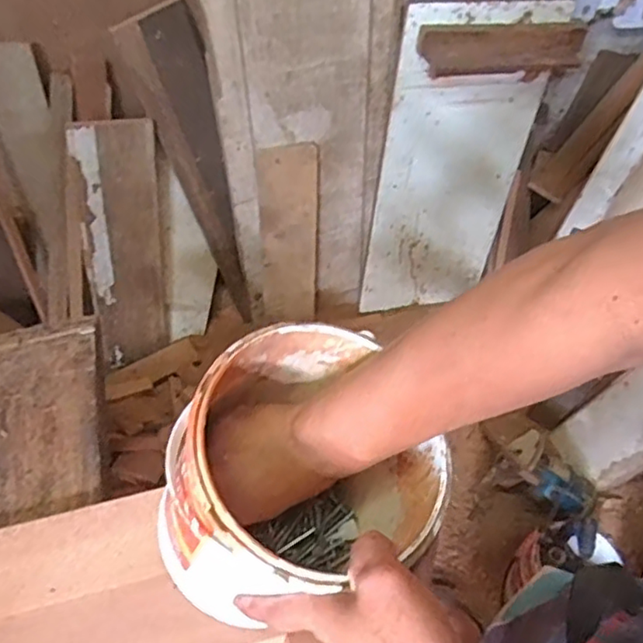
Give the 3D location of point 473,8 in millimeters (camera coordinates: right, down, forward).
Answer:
(316, -648, 1310)

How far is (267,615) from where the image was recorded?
0.400 m

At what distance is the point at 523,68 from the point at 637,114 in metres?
0.268

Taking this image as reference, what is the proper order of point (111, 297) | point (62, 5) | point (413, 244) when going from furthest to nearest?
point (413, 244) → point (111, 297) → point (62, 5)

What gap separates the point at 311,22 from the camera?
4.070 ft

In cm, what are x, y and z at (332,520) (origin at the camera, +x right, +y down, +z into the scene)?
(1.0, 17.8, 54.9)

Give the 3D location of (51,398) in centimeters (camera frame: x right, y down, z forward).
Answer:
(-36.8, 10.6, 84.9)

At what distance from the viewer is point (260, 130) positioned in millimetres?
1374

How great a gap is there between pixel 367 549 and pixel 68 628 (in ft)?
1.504

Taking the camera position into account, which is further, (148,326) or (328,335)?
(148,326)

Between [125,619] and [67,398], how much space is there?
316 millimetres

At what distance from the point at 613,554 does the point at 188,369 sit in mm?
1116

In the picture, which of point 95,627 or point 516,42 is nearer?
point 95,627

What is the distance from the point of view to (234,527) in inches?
14.20

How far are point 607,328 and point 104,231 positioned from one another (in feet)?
4.371

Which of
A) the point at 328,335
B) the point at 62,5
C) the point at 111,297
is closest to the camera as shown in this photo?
the point at 328,335

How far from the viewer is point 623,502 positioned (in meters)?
1.542

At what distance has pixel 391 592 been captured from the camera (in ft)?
1.074

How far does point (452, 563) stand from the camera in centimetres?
143.1

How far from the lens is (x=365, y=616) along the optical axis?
1.092ft

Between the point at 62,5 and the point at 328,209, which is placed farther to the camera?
the point at 328,209

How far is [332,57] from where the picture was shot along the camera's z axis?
1.305 meters

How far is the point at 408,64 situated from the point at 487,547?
43.67 inches
